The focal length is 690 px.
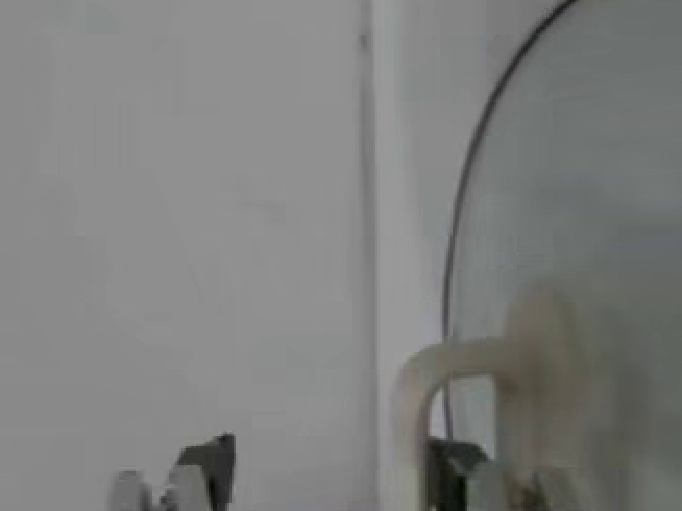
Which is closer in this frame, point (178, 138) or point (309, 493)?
point (178, 138)

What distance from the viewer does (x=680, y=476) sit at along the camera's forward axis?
0.185m

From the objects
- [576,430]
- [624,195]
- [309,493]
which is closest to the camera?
[624,195]

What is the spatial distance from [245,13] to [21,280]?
0.778 ft

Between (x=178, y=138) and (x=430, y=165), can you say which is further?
(x=178, y=138)

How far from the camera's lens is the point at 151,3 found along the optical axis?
442mm

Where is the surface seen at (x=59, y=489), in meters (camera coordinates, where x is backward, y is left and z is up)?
(-0.500, 0.216, -0.179)

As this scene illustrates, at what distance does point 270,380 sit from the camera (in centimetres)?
51.4

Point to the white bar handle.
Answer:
(470, 357)

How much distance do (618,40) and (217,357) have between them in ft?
1.221

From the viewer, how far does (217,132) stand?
46.8cm

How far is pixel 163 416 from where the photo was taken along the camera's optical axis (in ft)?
1.653

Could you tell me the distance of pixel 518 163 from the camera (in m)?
0.265

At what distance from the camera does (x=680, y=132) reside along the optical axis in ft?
0.582

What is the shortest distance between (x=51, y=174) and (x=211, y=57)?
13.3 centimetres

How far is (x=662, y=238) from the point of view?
0.187 metres

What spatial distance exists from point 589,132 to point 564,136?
0.016 meters

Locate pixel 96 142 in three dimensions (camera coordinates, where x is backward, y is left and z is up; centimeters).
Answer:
(-45.3, 16.4, 7.5)
